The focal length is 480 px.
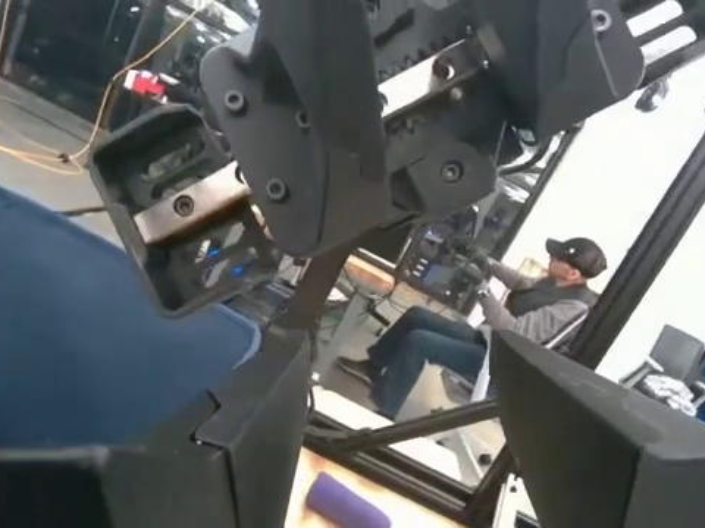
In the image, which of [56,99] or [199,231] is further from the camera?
[56,99]

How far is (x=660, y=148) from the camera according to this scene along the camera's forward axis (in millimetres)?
3733

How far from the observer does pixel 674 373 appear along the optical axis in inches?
147.25

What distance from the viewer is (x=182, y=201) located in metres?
0.144

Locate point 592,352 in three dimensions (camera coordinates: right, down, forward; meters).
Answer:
(0.318, 0.118, 0.619)

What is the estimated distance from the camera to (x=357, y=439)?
2.221ft

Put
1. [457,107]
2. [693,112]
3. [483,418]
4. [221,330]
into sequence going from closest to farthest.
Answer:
[457,107]
[221,330]
[483,418]
[693,112]

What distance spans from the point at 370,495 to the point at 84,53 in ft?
14.959

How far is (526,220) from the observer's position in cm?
419.2

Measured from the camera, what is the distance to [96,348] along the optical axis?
35.7cm

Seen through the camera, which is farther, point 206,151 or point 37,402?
point 37,402

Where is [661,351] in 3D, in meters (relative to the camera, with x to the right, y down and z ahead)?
(2.519, 0.712, 3.780)

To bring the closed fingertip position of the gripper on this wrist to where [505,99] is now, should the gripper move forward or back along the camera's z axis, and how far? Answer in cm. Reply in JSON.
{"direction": "forward", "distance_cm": 2.1}

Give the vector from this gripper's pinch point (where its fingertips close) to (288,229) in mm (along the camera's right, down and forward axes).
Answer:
(-29, -29, 16)

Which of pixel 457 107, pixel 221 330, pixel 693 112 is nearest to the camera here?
pixel 457 107

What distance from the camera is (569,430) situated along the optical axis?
0.237 feet

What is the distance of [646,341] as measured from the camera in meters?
3.740

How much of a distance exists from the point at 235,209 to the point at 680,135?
450.1 centimetres

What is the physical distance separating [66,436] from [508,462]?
0.559 metres

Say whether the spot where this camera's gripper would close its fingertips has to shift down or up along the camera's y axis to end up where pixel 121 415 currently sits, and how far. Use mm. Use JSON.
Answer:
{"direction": "down", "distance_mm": 93}

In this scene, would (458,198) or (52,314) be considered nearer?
(458,198)

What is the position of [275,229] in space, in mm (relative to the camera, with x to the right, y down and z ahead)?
(-20, -9, 126)

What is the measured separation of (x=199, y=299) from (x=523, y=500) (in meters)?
0.668

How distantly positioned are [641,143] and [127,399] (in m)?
4.420

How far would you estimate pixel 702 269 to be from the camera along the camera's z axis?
141.82 inches

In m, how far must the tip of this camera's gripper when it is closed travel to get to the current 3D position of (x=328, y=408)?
0.697

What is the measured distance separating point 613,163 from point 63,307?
4.364m
